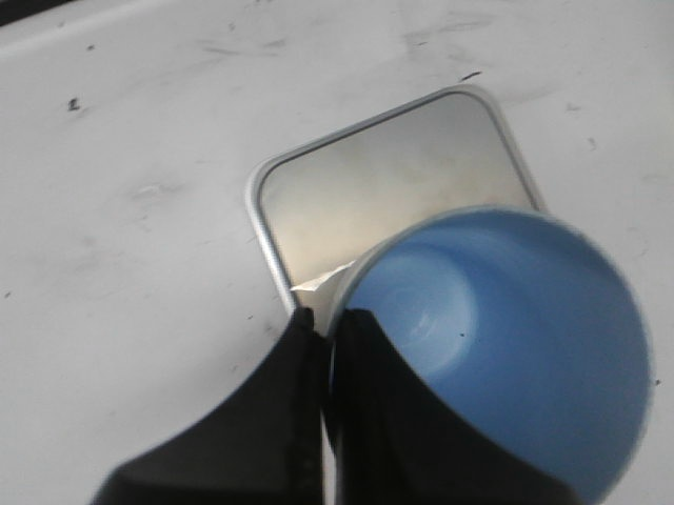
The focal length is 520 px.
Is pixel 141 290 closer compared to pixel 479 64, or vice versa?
pixel 141 290

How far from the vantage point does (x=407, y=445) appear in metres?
0.068

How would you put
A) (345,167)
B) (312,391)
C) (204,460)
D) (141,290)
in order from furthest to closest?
1. (141,290)
2. (345,167)
3. (312,391)
4. (204,460)

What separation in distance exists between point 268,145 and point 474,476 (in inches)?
10.24

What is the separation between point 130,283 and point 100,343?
35mm

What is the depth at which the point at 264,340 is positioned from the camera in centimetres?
28.7

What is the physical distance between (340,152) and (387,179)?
0.028 meters

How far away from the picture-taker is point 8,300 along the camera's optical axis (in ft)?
0.914

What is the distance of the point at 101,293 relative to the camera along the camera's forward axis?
0.930 feet

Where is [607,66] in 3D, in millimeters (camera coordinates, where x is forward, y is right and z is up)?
(332, 172, 104)

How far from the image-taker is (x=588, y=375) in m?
0.160

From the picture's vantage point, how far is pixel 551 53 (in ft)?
1.083

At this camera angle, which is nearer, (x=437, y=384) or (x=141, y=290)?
(x=437, y=384)

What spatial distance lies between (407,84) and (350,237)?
0.115m

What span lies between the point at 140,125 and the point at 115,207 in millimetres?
50

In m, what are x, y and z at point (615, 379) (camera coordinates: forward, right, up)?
(0.154, 0.082, -0.044)

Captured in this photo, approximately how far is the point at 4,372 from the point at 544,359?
0.265 meters

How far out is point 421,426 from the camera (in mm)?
75

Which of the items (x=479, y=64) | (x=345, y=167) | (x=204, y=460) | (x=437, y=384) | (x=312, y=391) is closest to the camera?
(x=204, y=460)

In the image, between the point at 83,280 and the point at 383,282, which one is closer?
the point at 383,282

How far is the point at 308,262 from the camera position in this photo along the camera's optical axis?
0.845 ft

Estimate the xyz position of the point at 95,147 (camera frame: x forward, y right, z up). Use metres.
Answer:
(0.296, -0.138, 0.046)

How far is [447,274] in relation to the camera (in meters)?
0.188
